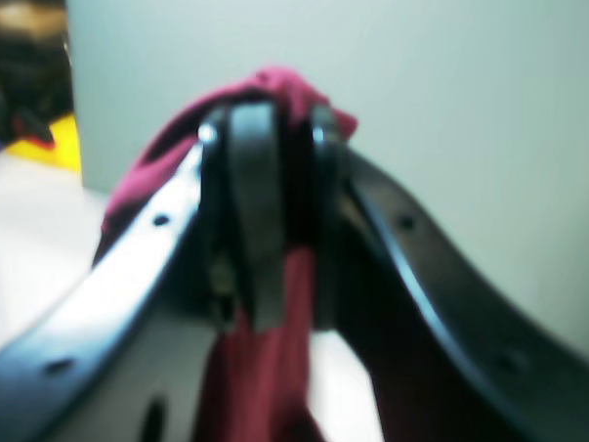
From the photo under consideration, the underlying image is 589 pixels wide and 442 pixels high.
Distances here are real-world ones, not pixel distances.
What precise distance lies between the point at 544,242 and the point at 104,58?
571 millimetres

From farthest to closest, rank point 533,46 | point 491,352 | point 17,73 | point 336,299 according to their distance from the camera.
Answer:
1. point 17,73
2. point 533,46
3. point 336,299
4. point 491,352

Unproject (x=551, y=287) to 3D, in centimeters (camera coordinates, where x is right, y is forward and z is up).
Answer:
(28.9, 61.4, -7.4)

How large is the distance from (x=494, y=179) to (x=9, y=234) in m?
0.60

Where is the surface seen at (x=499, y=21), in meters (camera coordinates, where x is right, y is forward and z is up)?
(0.195, 0.496, 0.190)

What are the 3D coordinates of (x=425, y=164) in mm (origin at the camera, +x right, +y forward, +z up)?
(145, 593, 63)

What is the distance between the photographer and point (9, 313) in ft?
1.94

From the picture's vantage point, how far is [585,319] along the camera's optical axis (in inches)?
24.45

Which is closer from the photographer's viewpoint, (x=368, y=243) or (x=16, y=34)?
(x=368, y=243)

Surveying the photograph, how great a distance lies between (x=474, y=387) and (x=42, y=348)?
4.8 centimetres

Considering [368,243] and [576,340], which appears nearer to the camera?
[368,243]

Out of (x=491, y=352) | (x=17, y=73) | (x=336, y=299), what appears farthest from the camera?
(x=17, y=73)

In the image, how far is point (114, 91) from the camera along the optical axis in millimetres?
688

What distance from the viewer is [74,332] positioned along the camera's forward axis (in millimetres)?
65

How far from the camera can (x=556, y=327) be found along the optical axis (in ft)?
2.09

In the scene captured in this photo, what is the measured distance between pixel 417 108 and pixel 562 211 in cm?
18.7

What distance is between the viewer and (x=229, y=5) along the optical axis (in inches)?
22.77

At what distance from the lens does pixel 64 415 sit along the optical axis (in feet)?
0.18

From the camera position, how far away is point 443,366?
6.6cm

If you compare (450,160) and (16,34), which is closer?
(450,160)

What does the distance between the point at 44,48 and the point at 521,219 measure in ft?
3.20

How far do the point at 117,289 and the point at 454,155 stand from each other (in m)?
0.55

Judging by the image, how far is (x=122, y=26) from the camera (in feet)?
2.09
